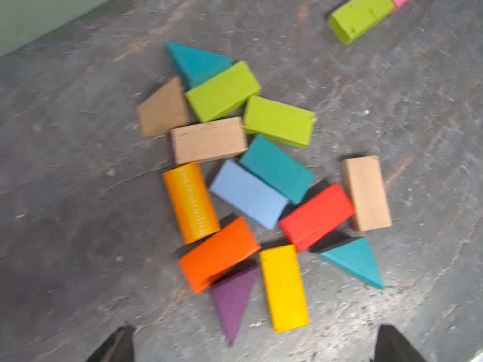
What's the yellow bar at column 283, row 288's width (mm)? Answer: About 30 mm across.
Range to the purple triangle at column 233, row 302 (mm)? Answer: 238 mm or so.
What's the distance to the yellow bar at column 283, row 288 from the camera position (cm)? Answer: Approximately 25.6 cm.
